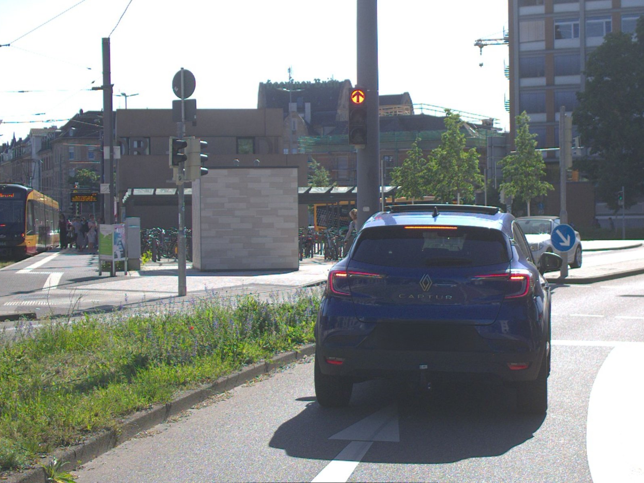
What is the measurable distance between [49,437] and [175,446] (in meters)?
0.94

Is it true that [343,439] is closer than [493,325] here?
Yes

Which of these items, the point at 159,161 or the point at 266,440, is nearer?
the point at 266,440

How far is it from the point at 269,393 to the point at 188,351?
845mm

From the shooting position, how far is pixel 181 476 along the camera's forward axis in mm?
8026

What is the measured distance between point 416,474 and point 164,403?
243cm

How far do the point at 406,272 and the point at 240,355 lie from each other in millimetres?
3076

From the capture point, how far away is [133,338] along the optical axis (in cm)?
1441

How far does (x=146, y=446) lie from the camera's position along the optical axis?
9.07 meters

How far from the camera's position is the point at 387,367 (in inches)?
400

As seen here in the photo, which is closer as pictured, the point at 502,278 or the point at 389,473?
the point at 389,473

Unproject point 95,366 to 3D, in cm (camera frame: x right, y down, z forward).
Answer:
(-202, 111, 1231)

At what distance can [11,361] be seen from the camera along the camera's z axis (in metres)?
11.3

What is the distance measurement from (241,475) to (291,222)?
98.2ft

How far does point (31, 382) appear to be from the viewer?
10864 millimetres

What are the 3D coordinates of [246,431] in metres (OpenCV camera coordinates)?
(-0.53, 1.34, 9.77)

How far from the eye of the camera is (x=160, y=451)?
29.0ft

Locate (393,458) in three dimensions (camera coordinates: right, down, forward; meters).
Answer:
(0.46, 1.37, 8.76)

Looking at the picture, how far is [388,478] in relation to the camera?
809 centimetres

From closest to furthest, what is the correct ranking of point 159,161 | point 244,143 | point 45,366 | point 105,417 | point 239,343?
point 105,417
point 45,366
point 239,343
point 159,161
point 244,143

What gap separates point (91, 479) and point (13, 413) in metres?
1.76

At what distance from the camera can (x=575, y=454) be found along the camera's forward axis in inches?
354

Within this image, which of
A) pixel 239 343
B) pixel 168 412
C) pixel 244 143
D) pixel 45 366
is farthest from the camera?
pixel 244 143
